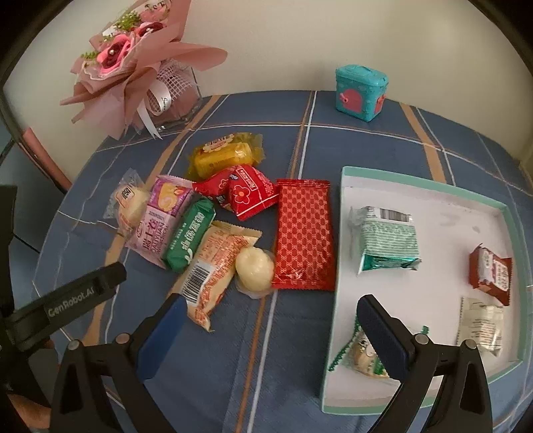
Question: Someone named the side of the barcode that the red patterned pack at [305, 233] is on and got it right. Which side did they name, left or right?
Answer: Right.

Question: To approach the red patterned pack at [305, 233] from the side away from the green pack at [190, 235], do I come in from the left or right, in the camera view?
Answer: Right.

